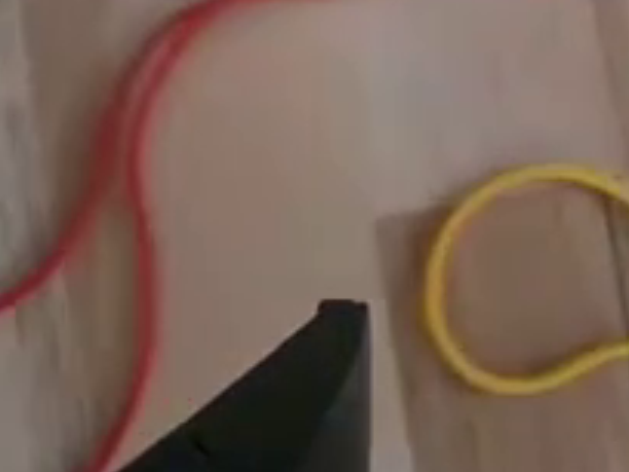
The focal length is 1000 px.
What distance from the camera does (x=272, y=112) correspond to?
14.2 cm

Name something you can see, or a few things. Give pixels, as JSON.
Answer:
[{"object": "red band", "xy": [164, 72]}]

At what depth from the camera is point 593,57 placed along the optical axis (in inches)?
5.71

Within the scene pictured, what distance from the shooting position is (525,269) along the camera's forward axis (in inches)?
5.81

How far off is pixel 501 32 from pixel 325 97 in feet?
0.091

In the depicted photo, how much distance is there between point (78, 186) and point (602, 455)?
0.286 ft

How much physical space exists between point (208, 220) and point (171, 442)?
0.229ft

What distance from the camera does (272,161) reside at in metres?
0.142

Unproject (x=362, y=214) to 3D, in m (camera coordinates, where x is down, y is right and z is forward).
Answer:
(-0.003, 0.007, 0.144)

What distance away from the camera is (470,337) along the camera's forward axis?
5.82 inches

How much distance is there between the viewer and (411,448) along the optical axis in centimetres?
14.9

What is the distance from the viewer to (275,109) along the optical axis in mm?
142

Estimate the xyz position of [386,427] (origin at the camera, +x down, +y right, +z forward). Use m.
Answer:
(0.028, 0.011, 0.148)

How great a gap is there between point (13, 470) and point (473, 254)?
0.230 ft

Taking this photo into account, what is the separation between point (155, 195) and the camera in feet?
0.464
